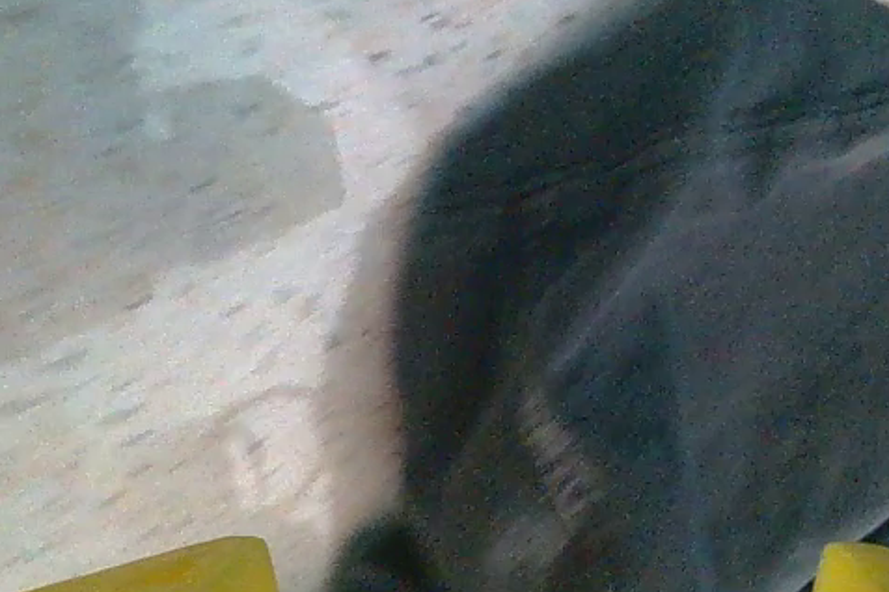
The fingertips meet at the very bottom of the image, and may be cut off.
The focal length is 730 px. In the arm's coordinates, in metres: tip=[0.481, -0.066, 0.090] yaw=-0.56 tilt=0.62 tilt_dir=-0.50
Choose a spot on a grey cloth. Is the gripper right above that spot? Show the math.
Grey cloth: at (746, 278)
Going straight down, the gripper lands at: (328, 345)
Gap right in the picture ≈ 0.092 m
Gap up in the picture ≈ 0.004 m
Picture right, in the arm's axes = (cos(yaw), sin(yaw)) = (cos(-0.56), sin(-0.56)) = (0.847, -0.531)
Picture up, in the arm's axes = (-sin(yaw), cos(yaw)) = (0.531, 0.847)
Move = gap right × picture right + gap up × picture up = 0.092 × (0.847, -0.531) + 0.004 × (0.531, 0.847) = (0.080, -0.045) m
Goal = tip + move = (0.481, -0.066) + (0.080, -0.045) = (0.561, -0.111) m
Length of the move = √(0.080² + (-0.045)²) = 0.092 m
Lined up (within 0.02 m)? 0.092 ≥ 0.02, so no
